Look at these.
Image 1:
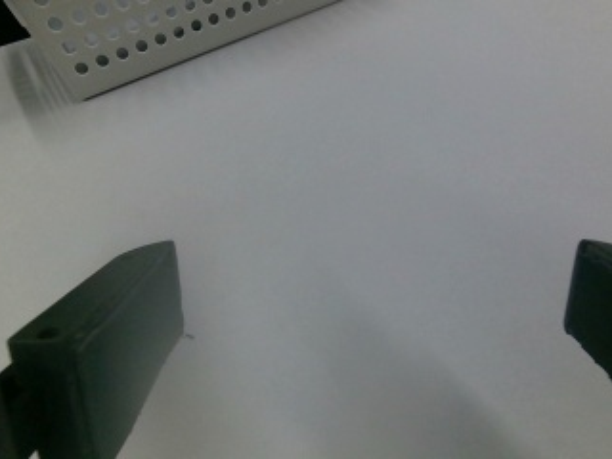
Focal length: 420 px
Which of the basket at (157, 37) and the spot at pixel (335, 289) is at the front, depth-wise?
the spot at pixel (335, 289)
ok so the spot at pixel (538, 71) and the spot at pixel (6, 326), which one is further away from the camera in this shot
the spot at pixel (538, 71)
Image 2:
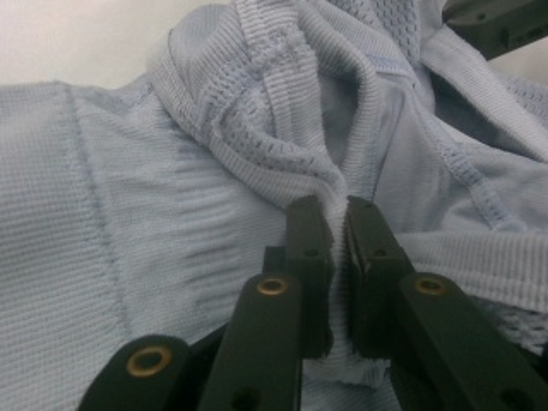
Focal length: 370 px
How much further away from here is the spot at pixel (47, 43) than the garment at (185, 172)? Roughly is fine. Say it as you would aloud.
two centimetres
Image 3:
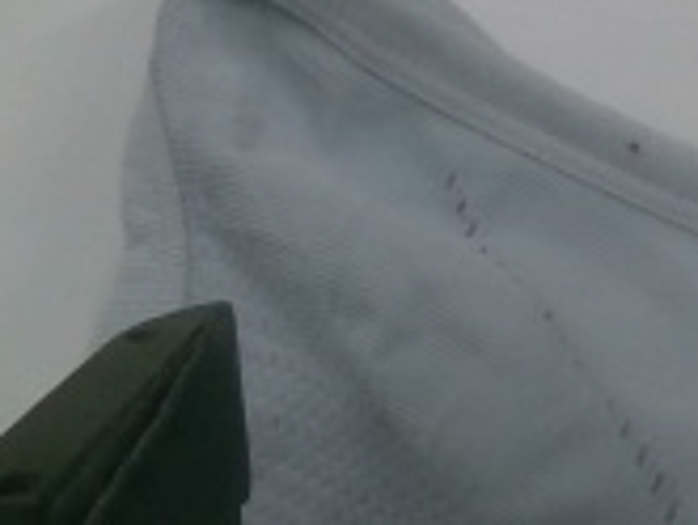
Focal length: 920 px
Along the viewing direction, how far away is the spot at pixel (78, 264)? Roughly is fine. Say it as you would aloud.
twenty centimetres
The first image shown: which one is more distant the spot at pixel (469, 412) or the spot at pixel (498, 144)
the spot at pixel (498, 144)
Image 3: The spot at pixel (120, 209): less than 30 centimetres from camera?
yes
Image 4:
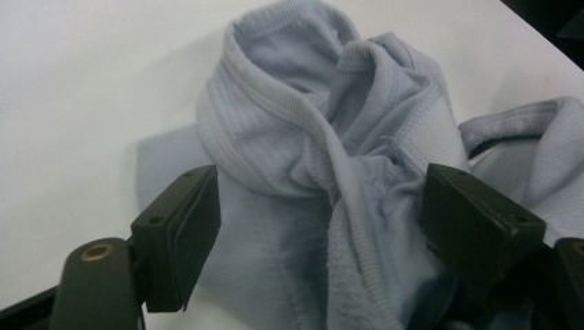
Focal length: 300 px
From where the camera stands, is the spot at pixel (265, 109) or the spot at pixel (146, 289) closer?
the spot at pixel (146, 289)
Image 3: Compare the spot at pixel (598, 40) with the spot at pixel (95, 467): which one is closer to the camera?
the spot at pixel (95, 467)
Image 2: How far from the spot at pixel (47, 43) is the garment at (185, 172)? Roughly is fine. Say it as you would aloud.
eight centimetres
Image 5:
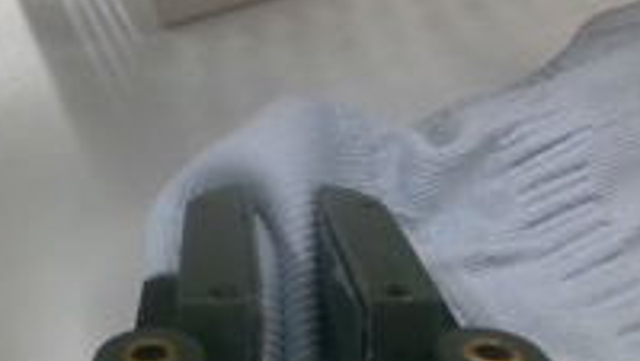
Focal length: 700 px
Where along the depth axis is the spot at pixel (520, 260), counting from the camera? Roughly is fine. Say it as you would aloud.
fifteen centimetres
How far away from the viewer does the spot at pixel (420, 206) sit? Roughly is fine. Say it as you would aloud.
sixteen centimetres
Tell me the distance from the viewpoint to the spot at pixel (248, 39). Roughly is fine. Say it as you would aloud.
twenty-three centimetres
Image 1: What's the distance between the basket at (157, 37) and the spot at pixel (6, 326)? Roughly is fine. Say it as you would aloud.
twenty-three centimetres
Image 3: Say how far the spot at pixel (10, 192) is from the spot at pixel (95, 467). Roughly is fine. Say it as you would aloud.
fourteen centimetres
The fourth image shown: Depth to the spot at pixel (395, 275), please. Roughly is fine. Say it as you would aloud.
nine centimetres
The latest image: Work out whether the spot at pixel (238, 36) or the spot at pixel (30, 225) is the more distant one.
the spot at pixel (238, 36)
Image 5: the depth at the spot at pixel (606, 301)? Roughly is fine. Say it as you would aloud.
fifteen centimetres
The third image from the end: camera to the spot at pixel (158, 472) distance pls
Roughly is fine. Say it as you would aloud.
eight centimetres
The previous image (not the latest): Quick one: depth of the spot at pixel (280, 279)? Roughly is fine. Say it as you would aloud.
sixteen centimetres
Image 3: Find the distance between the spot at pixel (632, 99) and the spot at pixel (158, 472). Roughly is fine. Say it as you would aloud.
seventeen centimetres
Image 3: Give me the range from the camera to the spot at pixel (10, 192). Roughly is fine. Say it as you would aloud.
twenty centimetres
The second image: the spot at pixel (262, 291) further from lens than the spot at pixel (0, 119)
no
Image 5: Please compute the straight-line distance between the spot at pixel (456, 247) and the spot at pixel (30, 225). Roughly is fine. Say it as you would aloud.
eleven centimetres
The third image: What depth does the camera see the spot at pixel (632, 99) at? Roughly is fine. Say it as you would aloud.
twenty-two centimetres
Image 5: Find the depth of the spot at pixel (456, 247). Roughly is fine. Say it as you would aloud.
sixteen centimetres
